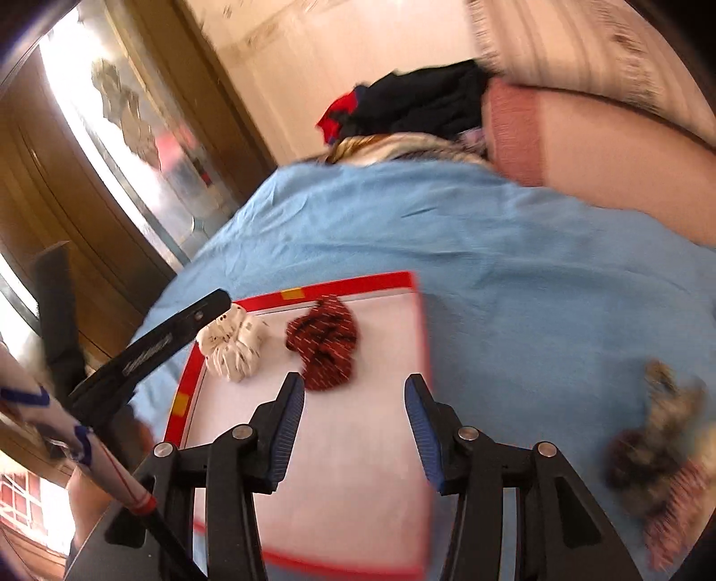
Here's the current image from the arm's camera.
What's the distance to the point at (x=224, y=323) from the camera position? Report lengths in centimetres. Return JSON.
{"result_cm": 28.9}
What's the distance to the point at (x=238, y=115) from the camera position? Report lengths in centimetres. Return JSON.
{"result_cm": 79.9}
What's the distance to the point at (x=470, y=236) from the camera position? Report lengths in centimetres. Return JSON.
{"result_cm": 31.3}
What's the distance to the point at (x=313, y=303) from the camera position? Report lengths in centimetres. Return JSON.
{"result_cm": 31.2}
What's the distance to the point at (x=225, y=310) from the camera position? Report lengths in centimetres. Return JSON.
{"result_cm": 20.1}
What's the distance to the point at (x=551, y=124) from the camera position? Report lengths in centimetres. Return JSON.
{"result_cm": 27.6}
